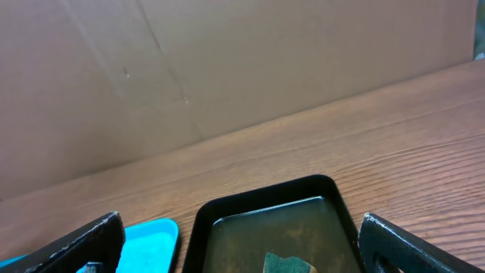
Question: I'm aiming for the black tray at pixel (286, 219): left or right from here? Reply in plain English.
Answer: Right for the black tray.

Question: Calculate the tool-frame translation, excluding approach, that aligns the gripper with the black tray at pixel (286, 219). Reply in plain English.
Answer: Shift 60 mm right and 165 mm down.

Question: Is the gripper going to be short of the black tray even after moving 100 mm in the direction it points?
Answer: yes

